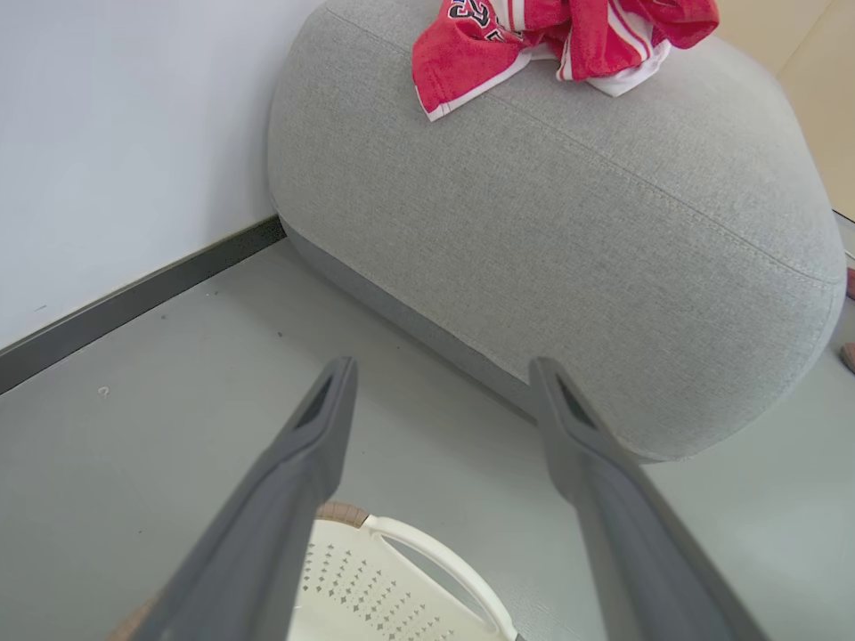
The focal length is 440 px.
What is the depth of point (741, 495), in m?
0.57
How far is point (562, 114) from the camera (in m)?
0.33
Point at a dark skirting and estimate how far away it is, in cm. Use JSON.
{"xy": [106, 312], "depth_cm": 43.3}
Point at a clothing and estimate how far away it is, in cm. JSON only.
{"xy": [559, 28], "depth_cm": 32.9}
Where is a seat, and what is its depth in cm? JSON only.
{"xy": [577, 231], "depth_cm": 33.6}
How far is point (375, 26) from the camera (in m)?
0.36
